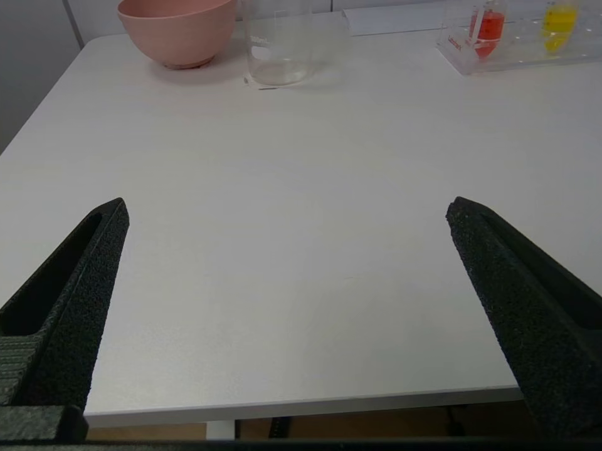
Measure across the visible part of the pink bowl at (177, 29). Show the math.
Real size ≈ 12.1 cm
Opposite edges: (128, 34), (231, 34)
Size in pixels = 231 − 128 = 103 px
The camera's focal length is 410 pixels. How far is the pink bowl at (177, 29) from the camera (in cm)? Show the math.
Depth = focal length × real size / size in pixels = 410 × 12.1 / 103 = 48.2 cm
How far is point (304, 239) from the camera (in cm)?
29.1
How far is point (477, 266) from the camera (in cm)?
10.5
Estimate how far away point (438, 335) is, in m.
0.23
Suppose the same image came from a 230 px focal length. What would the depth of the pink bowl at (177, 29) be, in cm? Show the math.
Depth = focal length × real size / size in pixels = 230 × 12.1 / 103 = 27.0 cm
